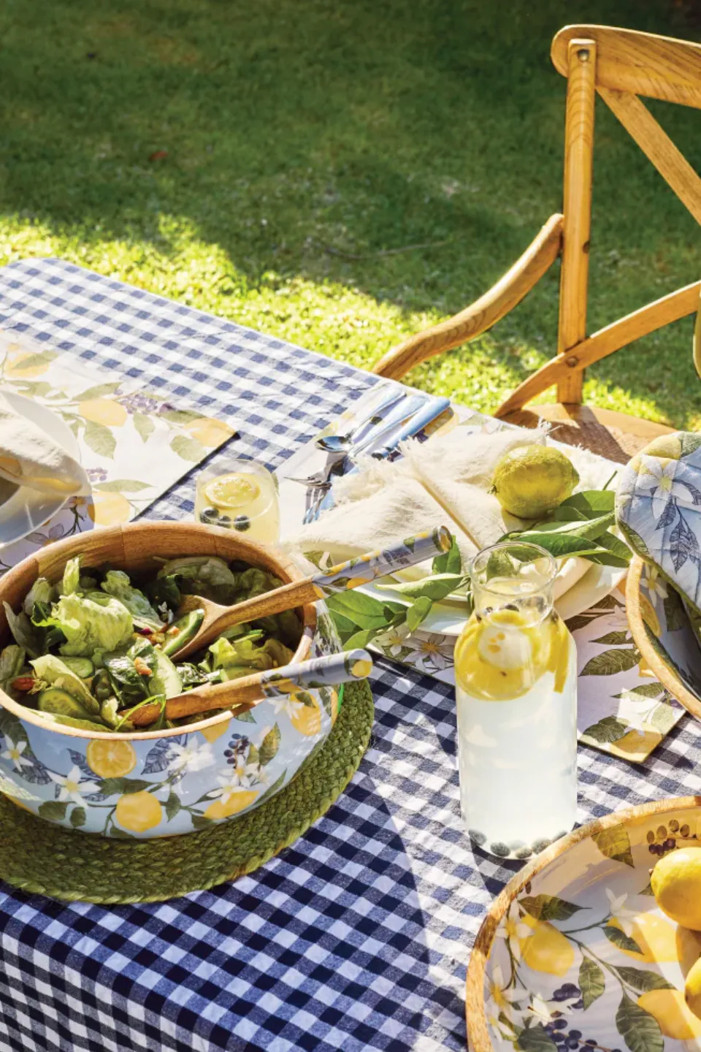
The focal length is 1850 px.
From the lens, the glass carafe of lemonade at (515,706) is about 153.1 cm away.
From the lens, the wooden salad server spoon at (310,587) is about 155.2 cm away.
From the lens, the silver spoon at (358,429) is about 209.2 cm away.
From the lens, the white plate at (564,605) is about 179.1 cm away.
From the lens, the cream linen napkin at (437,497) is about 187.4 cm away.
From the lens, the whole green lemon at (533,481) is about 183.5 cm away.
